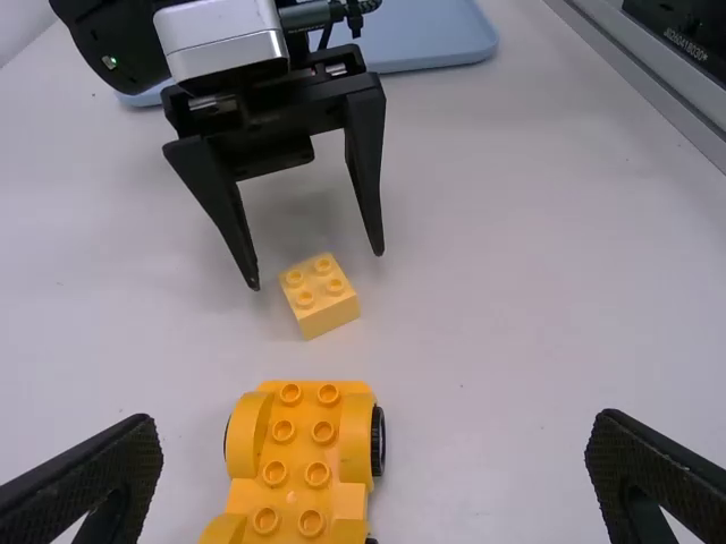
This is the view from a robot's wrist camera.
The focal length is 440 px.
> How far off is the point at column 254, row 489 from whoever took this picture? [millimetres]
162 mm.
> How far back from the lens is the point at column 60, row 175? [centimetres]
36.4 cm.
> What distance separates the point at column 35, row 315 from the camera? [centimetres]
26.1 cm.
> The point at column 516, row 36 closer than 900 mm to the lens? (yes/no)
Yes.
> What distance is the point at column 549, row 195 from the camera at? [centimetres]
28.7 cm.
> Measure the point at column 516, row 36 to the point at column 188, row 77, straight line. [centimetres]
41.7 cm.
